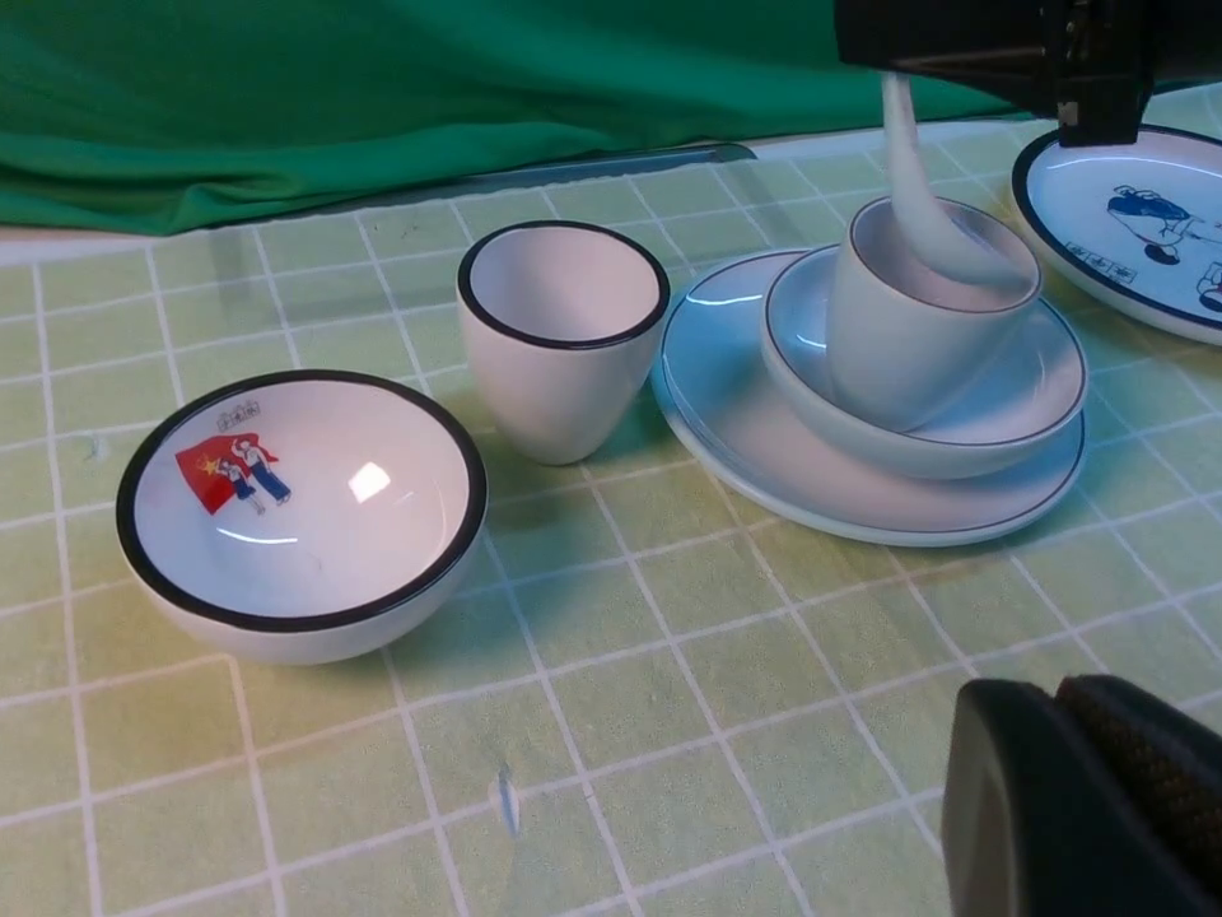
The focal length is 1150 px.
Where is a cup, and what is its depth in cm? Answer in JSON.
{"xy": [560, 284], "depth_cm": 44.1}
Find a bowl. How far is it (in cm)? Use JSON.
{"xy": [301, 494], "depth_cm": 41.0}
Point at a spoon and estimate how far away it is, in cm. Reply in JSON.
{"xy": [951, 250], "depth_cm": 42.0}
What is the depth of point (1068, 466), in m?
0.452
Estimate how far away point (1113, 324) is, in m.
0.554
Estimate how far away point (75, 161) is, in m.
0.524
